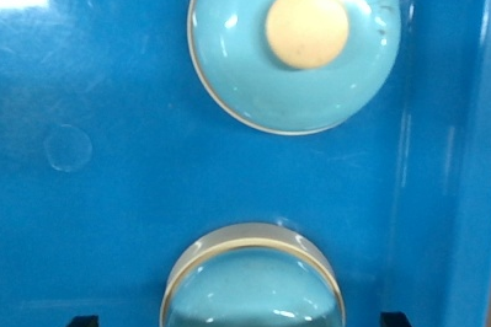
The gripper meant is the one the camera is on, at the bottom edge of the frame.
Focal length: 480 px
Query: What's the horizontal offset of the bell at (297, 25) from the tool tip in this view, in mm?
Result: 17 mm to the right
